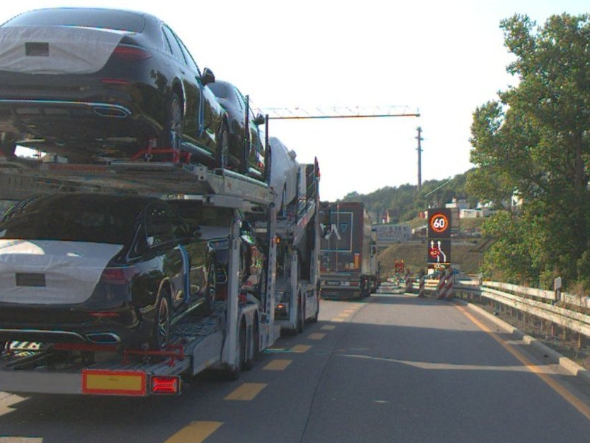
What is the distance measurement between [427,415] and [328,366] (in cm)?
519

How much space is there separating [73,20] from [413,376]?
23.8ft

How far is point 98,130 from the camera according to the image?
11.0 m

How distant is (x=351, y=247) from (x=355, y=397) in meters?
36.5

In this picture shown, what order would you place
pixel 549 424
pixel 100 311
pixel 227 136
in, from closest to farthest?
pixel 100 311 < pixel 549 424 < pixel 227 136

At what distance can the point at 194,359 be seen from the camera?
11390 millimetres

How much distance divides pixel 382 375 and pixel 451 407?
346 cm

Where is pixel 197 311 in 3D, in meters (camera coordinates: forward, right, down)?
(13.46, -1.15, 1.00)

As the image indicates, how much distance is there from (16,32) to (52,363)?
335cm

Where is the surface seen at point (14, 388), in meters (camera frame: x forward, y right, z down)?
(9.94, -2.41, 1.37)

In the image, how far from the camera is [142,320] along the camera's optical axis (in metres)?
9.96

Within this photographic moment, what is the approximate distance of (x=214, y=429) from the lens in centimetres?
1013

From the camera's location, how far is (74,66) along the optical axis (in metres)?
9.75

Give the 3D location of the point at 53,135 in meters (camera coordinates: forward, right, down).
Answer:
(10.65, -2.21, -0.75)

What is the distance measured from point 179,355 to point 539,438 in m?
3.44

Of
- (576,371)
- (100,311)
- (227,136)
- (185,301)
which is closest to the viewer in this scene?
(100,311)

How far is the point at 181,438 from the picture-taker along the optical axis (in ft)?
31.6

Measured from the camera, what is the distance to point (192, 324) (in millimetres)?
13209

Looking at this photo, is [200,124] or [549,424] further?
[200,124]

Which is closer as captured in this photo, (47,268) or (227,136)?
(47,268)

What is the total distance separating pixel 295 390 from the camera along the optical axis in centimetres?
1332

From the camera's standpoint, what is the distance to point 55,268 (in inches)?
383

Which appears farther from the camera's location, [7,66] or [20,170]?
[20,170]
